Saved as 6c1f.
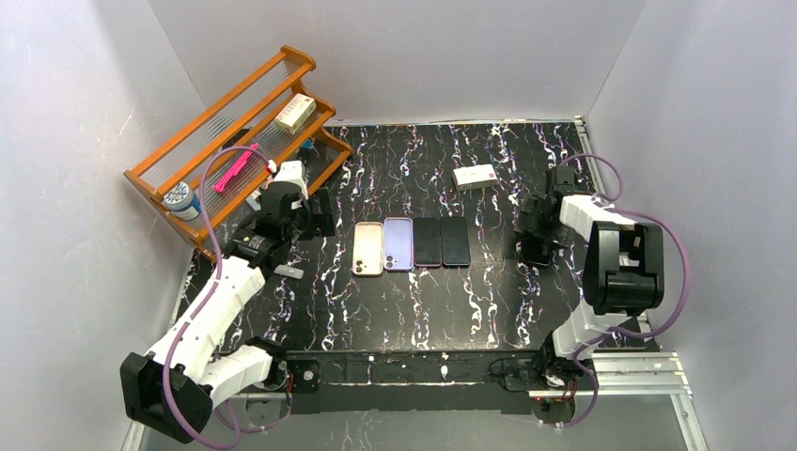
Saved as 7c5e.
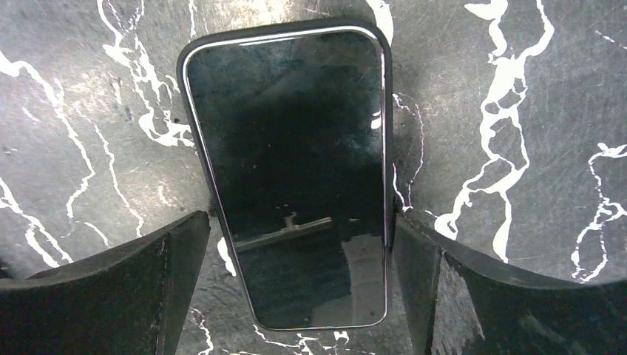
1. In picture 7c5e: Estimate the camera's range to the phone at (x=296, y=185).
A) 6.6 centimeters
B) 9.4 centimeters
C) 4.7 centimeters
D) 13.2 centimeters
D
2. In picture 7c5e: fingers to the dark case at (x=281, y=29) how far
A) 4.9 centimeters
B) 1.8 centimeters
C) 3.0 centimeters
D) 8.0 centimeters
D
